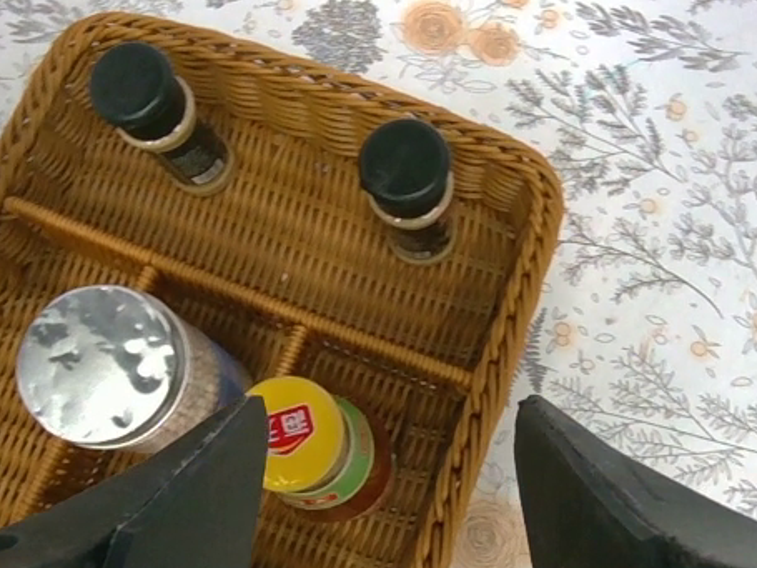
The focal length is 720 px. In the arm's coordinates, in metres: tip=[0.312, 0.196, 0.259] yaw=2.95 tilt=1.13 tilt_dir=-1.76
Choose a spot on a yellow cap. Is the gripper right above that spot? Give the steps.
Yellow cap: at (303, 412)
Spot straight below the gripper: (405, 470)
Error right in the picture ~ -0.026 m
Error up in the picture ~ 0.007 m
Picture right, in the arm's axes = (cos(yaw), sin(yaw)) = (cos(2.95), sin(2.95)) = (-0.982, 0.190)
Picture up, in the arm's axes = (-sin(yaw), cos(yaw)) = (-0.190, -0.982)
Move = error right * picture right + error up * picture up = -0.026 * (-0.982, 0.190) + 0.007 * (-0.190, -0.982) = (0.024, -0.012) m
New position = tip + move = (0.312, 0.196) + (0.024, -0.012) = (0.336, 0.184) m
Length of the move = sqrt(0.024**2 + (-0.012)**2) = 0.027 m
Lined up (within 0.02 m)? 0.027 >= 0.02, so no
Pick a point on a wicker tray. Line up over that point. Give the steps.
Wicker tray: at (263, 259)
Spot straight below the gripper: (405, 470)
Error right in the picture ~ -0.079 m
Error up in the picture ~ 0.120 m
Picture right, in the arm's axes = (cos(yaw), sin(yaw)) = (cos(2.95), sin(2.95)) = (-0.982, 0.190)
Picture up, in the arm's axes = (-sin(yaw), cos(yaw)) = (-0.190, -0.982)
Move = error right * picture right + error up * picture up = -0.079 * (-0.982, 0.190) + 0.120 * (-0.190, -0.982) = (0.055, -0.133) m
New position = tip + move = (0.312, 0.196) + (0.055, -0.133) = (0.367, 0.063) m
Length of the move = sqrt(0.055**2 + (-0.133)**2) = 0.144 m
Lined up to begin with (within 0.02 m)? 0.144 >= 0.02, so no
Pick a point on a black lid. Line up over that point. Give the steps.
Black lid: at (406, 162)
Spot straight below the gripper: (405, 470)
Error right in the picture ~ 0.004 m
Error up in the picture ~ 0.125 m
Picture right, in the arm's axes = (cos(yaw), sin(yaw)) = (cos(2.95), sin(2.95)) = (-0.982, 0.190)
Picture up, in the arm's axes = (-sin(yaw), cos(yaw)) = (-0.190, -0.982)
Move = error right * picture right + error up * picture up = 0.004 * (-0.982, 0.190) + 0.125 * (-0.190, -0.982) = (-0.028, -0.122) m
New position = tip + move = (0.312, 0.196) + (-0.028, -0.122) = (0.284, 0.074) m
Length of the move = sqrt((-0.028)**2 + (-0.122)**2) = 0.125 m
Lined up to begin with (within 0.02 m)? 0.125 >= 0.02, so no
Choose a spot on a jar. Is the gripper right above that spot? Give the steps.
Jar: at (127, 375)
Spot straight below the gripper: (405, 470)
Error right in the picture ~ -0.094 m
Error up in the picture ~ 0.026 m
Picture right, in the arm's axes = (cos(yaw), sin(yaw)) = (cos(2.95), sin(2.95)) = (-0.982, 0.190)
Picture up, in the arm's axes = (-sin(yaw), cos(yaw)) = (-0.190, -0.982)
Move = error right * picture right + error up * picture up = -0.094 * (-0.982, 0.190) + 0.026 * (-0.190, -0.982) = (0.087, -0.043) m
New position = tip + move = (0.312, 0.196) + (0.087, -0.043) = (0.399, 0.153) m
Length of the move = sqrt(0.087**2 + (-0.043)**2) = 0.097 m
Lined up (within 0.02 m)? 0.097 >= 0.02, so no
